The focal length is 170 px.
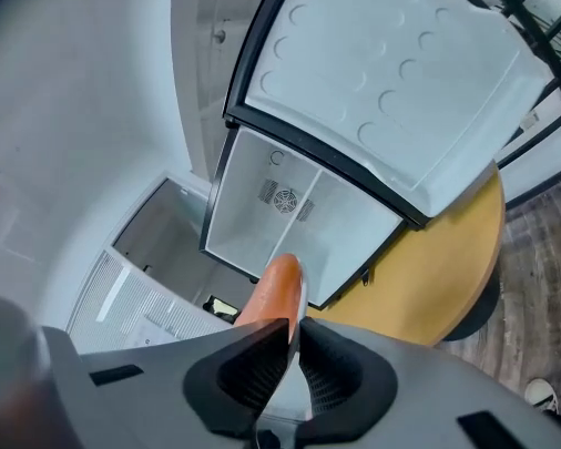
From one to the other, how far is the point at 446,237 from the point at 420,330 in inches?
7.13

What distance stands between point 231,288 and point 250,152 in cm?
351.6

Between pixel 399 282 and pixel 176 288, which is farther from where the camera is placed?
pixel 176 288

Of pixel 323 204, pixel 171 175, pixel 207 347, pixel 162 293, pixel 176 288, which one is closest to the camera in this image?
pixel 207 347

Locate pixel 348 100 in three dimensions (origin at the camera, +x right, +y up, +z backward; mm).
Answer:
(99, 192, -212)

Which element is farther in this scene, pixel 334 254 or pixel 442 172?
pixel 334 254

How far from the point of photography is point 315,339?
8.2cm

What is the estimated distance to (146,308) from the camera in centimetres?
109.3

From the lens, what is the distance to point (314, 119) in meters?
0.25

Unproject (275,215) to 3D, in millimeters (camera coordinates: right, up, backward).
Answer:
(-19, 34, -630)

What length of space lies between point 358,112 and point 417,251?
0.984 ft

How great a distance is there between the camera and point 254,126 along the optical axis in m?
0.28

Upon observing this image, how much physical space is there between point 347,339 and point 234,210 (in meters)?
0.52

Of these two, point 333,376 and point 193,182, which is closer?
point 333,376

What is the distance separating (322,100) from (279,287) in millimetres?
271

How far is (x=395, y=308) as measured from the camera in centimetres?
27.2

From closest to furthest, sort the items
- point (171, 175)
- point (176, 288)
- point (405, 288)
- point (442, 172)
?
point (442, 172) → point (405, 288) → point (171, 175) → point (176, 288)

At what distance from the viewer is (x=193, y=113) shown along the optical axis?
1.25 metres

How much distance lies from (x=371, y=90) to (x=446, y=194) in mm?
205

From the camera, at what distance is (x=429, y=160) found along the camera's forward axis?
0.21 m

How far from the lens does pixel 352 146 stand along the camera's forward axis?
251 mm

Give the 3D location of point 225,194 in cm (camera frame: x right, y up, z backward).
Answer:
(-14.3, 7.9, -42.9)

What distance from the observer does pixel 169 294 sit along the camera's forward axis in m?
1.18
